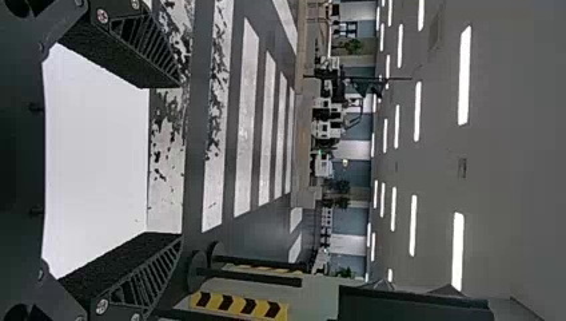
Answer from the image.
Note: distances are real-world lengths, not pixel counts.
Distance of point <47, 80> relative to point <232, 64>? Tell me briefly. roughly 2.69 m
What is the Euclidean distance between point <232, 98> and point <110, 182>? Tell me briefly. roughly 2.57 m
Tell me how far into the scene point <47, 80> sits, measured from the camera. Tell me briefly. Close to 0.41 m.
How distant is point <258, 80> from point <115, 157>? Tell me briefly. Somewhere around 3.43 m.
